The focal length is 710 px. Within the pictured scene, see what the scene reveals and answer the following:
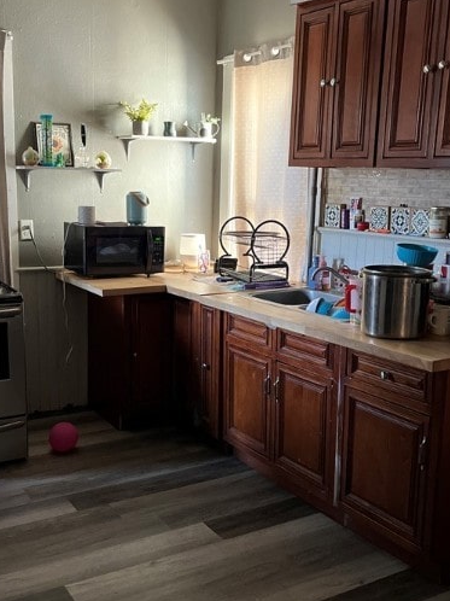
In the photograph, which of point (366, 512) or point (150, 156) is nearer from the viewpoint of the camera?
point (366, 512)

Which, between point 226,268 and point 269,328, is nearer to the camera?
point 269,328

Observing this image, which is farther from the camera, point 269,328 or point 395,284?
point 269,328

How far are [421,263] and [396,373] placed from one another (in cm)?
59

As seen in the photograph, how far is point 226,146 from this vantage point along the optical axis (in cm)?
448

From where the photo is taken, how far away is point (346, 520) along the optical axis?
287 centimetres

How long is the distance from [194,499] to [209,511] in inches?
5.0

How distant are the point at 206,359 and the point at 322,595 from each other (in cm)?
144

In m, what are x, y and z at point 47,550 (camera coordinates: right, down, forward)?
(-0.67, 0.95, 2.66)

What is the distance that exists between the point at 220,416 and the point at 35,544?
1183 millimetres

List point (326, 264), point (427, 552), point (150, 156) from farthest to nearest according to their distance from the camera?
point (150, 156) → point (326, 264) → point (427, 552)

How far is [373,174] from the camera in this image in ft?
11.3

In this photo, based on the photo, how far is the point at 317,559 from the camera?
2.66m

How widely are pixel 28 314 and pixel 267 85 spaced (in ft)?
6.17

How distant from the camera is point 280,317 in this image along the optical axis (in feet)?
9.87

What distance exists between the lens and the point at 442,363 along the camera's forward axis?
230 centimetres

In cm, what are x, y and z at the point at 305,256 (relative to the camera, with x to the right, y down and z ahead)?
(43, -23, 383)

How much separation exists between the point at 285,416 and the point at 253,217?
5.04ft

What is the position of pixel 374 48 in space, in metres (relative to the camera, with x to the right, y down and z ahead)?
(0.62, -1.04, 3.01)

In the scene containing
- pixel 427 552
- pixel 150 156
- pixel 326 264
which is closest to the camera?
pixel 427 552

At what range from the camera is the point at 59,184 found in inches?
160

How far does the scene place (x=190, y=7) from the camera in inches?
173

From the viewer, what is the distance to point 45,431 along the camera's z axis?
397 centimetres
